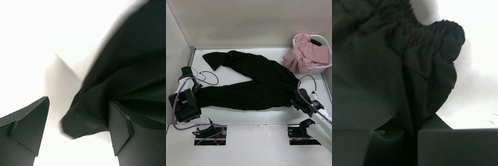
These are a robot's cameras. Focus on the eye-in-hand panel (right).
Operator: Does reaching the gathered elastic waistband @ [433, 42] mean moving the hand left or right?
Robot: Right.
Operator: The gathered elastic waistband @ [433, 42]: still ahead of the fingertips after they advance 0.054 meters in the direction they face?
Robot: No.
